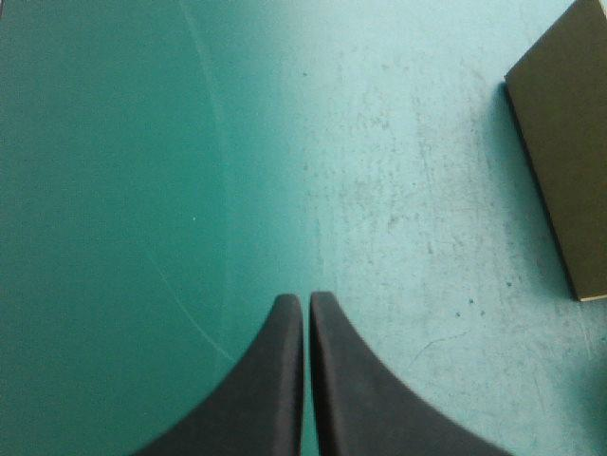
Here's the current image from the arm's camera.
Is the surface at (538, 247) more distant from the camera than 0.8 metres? No.
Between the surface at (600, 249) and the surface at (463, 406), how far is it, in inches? Approx. 5 inches.
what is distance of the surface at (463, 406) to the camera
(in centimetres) Approx. 31 centimetres.
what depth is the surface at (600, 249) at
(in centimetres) Approx. 29 centimetres.
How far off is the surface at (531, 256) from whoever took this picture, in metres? Approx. 0.33 metres.
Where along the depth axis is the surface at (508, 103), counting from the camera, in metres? Approx. 0.36 metres.
